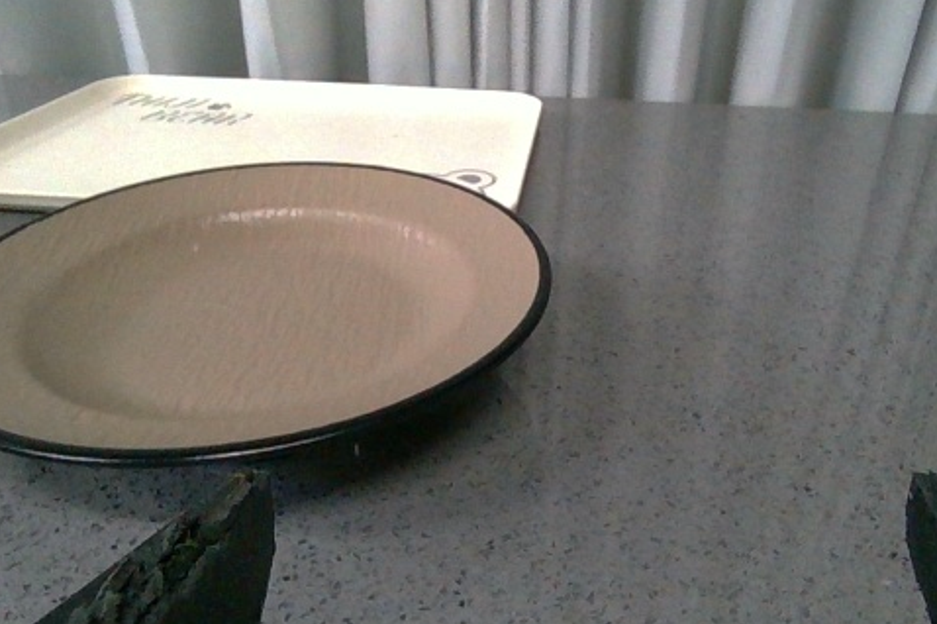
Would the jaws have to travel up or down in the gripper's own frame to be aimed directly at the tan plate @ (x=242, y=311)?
down

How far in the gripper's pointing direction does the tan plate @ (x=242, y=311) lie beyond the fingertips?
approximately 0.208 m

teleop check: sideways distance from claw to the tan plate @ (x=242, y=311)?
left by 0.121 m

